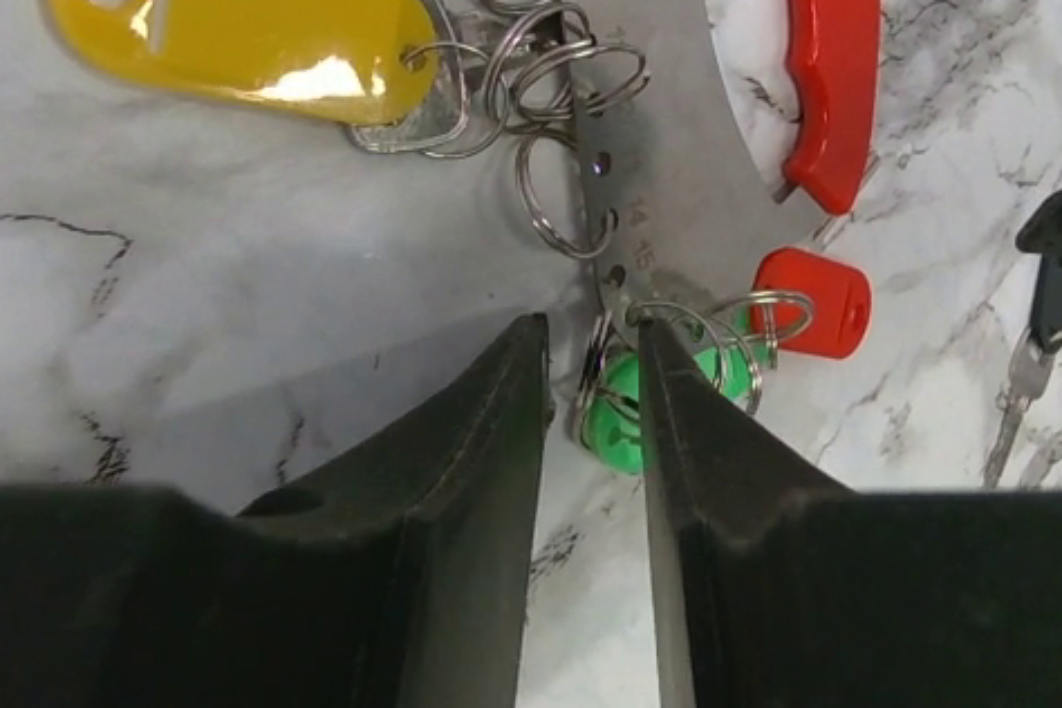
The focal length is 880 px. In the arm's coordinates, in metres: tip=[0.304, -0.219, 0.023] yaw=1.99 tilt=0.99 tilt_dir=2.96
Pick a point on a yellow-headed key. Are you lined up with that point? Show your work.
Yellow-headed key: pixel (220, 10)
Where the gripper would land, going straight down: (555, 328)
Offset right in the image ≈ -0.055 m
Offset up in the image ≈ 0.051 m
Image right, in the arm's axes = (cos(yaw), sin(yaw)) = (cos(1.99), sin(1.99)) = (-0.407, 0.913)
Image up, in the arm's axes = (-sin(yaw), cos(yaw)) = (-0.913, -0.407)
Move = offset right × image right + offset up × image up = -0.055 × (-0.407, 0.913) + 0.051 × (-0.913, -0.407) = (-0.024, -0.071) m
Goal = tip + move = (0.304, -0.219) + (-0.024, -0.071) = (0.280, -0.290) m
Length of the move = √((-0.024)² + (-0.071)²) = 0.075 m
Lined up (within 0.02 m)? 0.075 ≥ 0.02, so no
